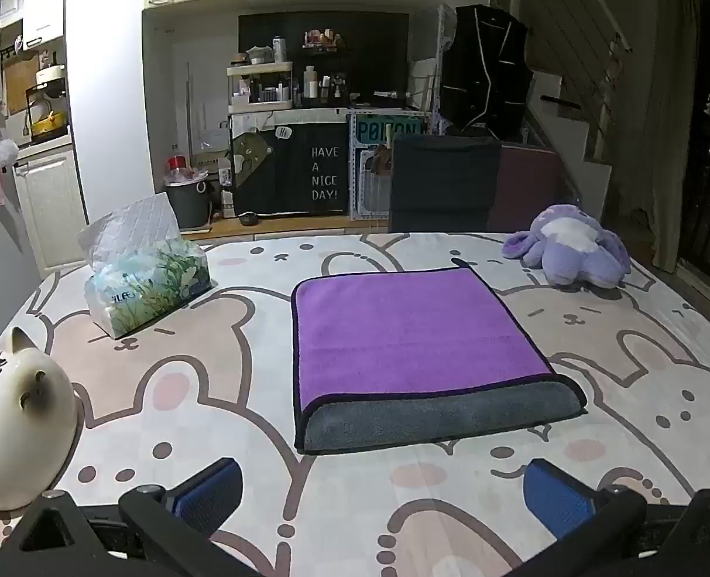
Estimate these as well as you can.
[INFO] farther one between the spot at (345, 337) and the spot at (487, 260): the spot at (487, 260)
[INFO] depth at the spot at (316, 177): 88.7 in
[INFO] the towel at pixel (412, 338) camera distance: 20.4 in
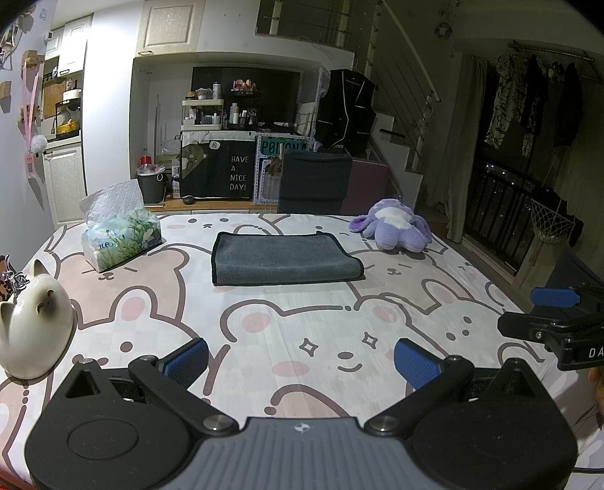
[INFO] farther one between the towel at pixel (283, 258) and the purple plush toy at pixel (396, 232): the purple plush toy
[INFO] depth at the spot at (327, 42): 64.2 in
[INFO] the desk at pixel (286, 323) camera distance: 17.2 in
